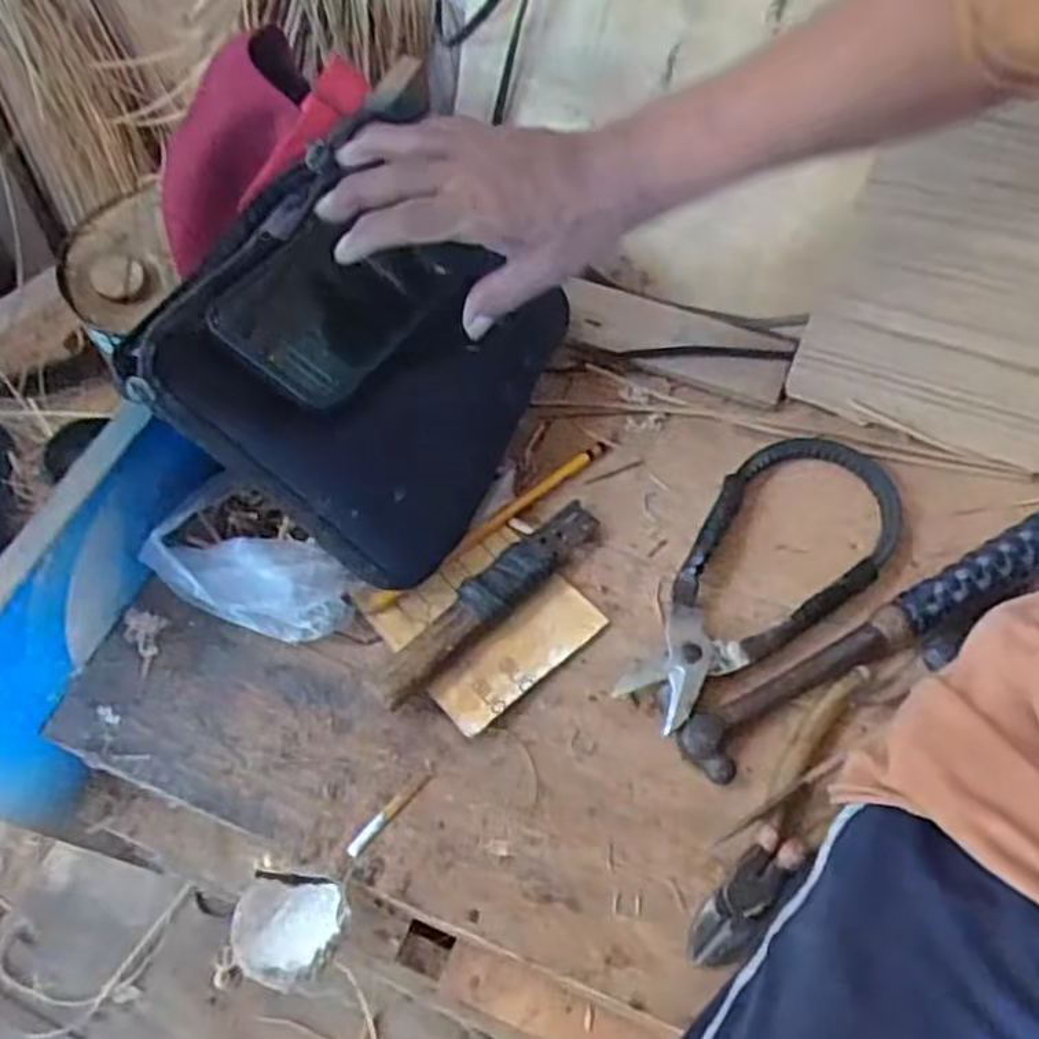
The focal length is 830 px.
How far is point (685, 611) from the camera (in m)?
0.46
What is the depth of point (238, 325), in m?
0.43
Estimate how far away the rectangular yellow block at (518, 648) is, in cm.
44.7
